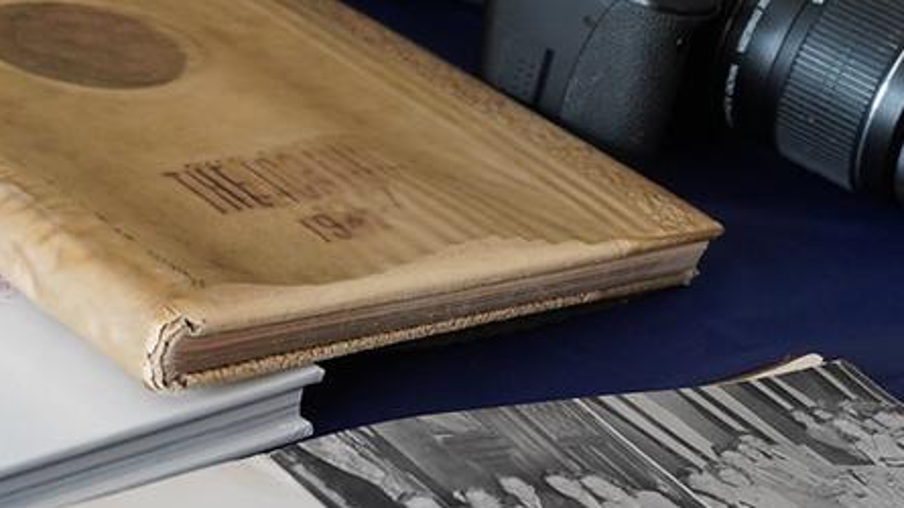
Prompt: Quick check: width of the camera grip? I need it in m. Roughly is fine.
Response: 0.04 meters

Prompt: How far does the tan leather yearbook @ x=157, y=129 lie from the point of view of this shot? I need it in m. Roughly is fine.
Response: 0.90 meters

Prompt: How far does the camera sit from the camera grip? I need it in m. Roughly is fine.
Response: 0.92 meters

